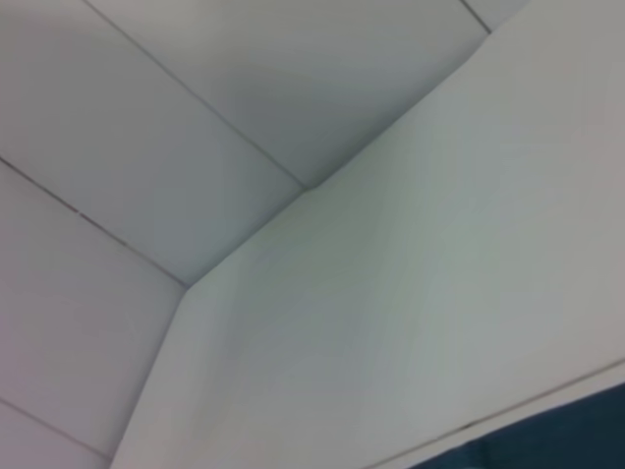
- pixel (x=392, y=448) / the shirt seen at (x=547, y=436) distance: 142 millimetres
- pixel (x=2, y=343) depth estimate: 976 millimetres
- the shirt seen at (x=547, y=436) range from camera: 377 millimetres
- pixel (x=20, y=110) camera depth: 1034 millimetres
